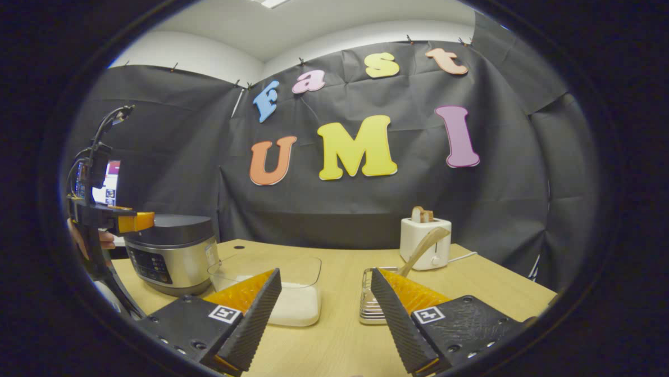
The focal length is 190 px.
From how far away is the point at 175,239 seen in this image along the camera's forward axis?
0.824 ft

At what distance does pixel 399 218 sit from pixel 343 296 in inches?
18.34

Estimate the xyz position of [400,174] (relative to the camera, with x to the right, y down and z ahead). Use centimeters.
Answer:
(27.5, -7.2, 73.6)

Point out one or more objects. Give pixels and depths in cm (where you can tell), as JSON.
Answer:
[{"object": "wooden spoon", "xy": [423, 246], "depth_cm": 25.8}, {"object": "rice container", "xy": [296, 291]}, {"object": "table", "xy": [332, 344]}]

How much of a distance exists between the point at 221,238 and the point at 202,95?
124.6cm

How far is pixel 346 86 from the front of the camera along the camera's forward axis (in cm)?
87.6

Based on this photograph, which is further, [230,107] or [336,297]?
[230,107]

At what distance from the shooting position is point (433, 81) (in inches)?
26.37

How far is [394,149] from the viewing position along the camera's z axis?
75.4 cm

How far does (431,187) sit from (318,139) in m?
0.586

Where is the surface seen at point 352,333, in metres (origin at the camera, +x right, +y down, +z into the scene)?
(0.035, 0.275, 0.220)

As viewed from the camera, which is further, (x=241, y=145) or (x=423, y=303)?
(x=241, y=145)

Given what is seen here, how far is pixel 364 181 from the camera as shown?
79.5 cm

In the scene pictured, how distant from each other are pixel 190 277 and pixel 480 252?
1016mm

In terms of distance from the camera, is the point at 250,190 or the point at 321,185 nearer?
the point at 321,185

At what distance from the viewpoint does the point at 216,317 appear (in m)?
0.050

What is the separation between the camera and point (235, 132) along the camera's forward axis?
117.6 cm

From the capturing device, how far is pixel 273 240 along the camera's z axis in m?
0.963
